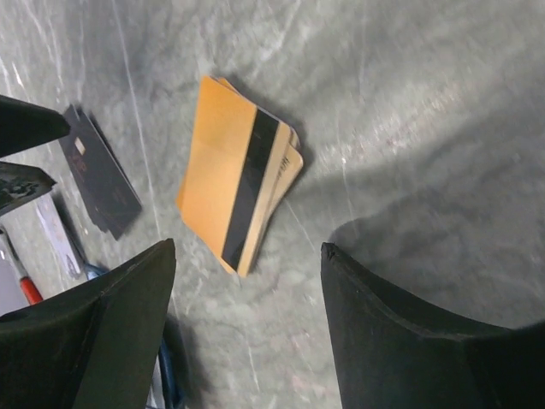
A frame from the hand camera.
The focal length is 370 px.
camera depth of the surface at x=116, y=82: 22.6 cm
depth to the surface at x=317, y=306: 16.8 cm
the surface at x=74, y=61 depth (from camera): 25.5 cm
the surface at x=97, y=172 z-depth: 27.3 cm
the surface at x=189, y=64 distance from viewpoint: 17.6 cm
